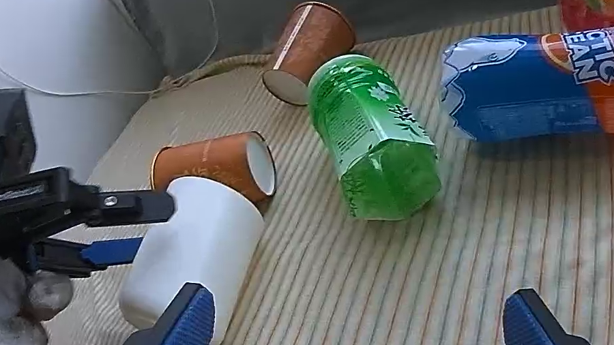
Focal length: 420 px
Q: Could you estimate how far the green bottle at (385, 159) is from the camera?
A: That's 0.224 meters.
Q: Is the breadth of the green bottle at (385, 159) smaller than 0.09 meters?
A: yes
